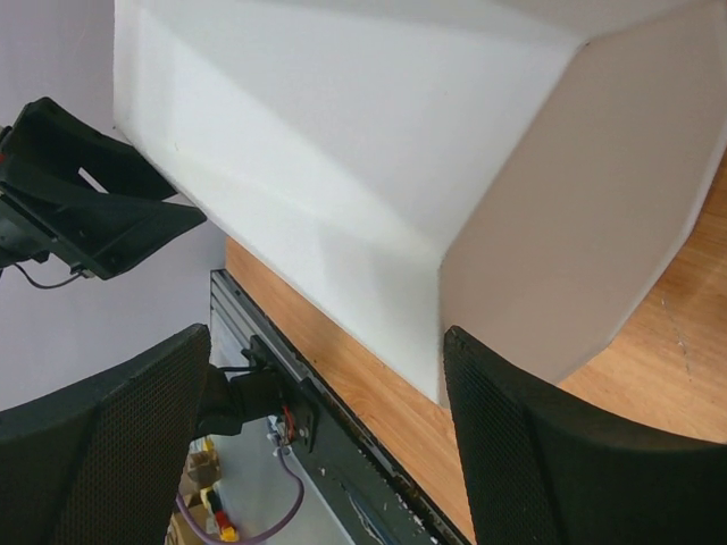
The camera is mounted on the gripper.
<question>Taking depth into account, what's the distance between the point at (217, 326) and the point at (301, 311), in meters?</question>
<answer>The 3D distance between the point at (217, 326) and the point at (301, 311) comes to 0.351 m.</answer>
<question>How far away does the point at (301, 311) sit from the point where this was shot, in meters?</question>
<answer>The camera is separated from the point at (301, 311) by 0.601 m.</answer>
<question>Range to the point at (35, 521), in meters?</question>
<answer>The z-distance from the camera to the point at (35, 521) is 0.065 m.</answer>
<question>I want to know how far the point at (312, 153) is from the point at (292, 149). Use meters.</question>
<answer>Straight-line distance, the point at (312, 153) to the point at (292, 149): 0.012 m.</answer>
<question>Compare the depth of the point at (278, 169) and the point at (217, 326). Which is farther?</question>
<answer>Between the point at (278, 169) and the point at (217, 326), the object deeper in the scene is the point at (217, 326).</answer>
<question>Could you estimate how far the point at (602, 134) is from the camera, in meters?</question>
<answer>The point at (602, 134) sits 0.145 m from the camera.</answer>
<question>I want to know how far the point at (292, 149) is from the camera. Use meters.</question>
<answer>Looking through the camera, the point at (292, 149) is about 0.171 m away.</answer>
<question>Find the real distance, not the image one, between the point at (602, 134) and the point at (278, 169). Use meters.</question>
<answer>Between the point at (602, 134) and the point at (278, 169), the distance is 0.107 m.</answer>
